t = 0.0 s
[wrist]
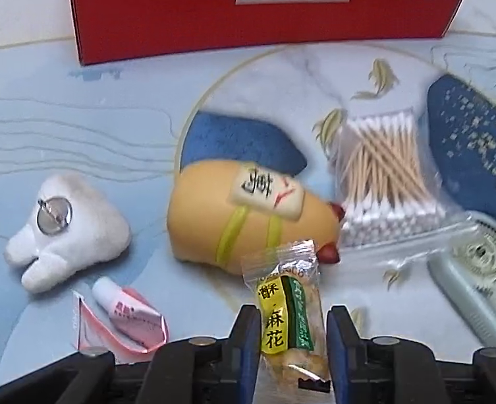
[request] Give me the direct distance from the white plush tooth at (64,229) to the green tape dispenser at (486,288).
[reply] The distance is about 20.5cm.
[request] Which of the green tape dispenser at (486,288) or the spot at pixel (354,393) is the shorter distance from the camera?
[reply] It looks like the spot at pixel (354,393) is nearer.
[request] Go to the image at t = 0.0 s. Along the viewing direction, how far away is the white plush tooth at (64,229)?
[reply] I'd say 20.9cm.
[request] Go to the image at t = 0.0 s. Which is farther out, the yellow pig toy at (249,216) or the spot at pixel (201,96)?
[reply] The spot at pixel (201,96), it's more distant.
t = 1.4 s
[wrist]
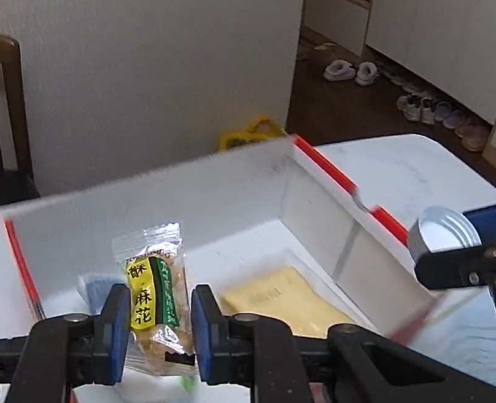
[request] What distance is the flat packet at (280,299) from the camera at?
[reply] 38.8cm from the camera.
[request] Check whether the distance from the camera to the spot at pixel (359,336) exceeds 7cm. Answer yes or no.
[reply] Yes
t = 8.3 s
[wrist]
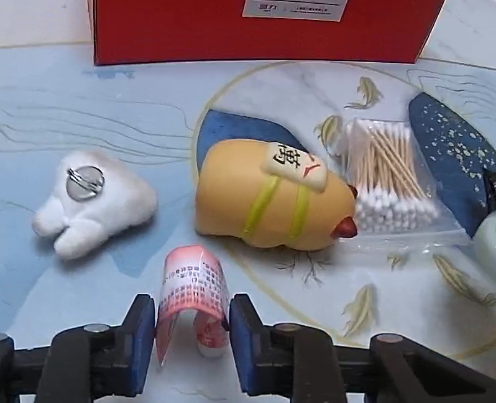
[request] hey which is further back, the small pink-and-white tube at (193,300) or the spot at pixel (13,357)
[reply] the small pink-and-white tube at (193,300)
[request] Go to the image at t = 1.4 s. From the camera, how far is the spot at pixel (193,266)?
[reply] I'd say 44.3cm.
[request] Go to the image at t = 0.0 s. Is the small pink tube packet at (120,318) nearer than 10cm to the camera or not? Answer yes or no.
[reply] No
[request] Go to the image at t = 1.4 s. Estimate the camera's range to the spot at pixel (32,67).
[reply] That's 99.7cm.
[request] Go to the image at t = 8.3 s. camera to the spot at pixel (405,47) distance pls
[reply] It's 37.7cm away.
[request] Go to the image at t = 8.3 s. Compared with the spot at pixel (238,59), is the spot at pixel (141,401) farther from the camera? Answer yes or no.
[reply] No
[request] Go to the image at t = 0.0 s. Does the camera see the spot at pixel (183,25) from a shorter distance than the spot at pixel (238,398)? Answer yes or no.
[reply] No
